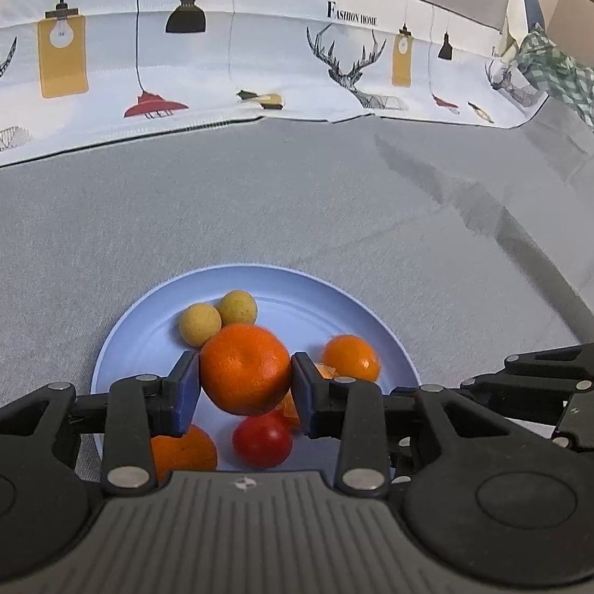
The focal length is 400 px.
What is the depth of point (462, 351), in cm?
29.6
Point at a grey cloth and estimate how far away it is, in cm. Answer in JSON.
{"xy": [487, 243], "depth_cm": 41.8}
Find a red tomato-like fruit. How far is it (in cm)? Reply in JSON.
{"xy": [260, 439], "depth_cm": 19.5}
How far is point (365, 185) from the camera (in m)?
0.43
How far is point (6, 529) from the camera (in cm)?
4.2
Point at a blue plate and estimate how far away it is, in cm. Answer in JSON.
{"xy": [302, 308], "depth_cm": 28.3}
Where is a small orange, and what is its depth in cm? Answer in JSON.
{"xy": [245, 374], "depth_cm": 13.6}
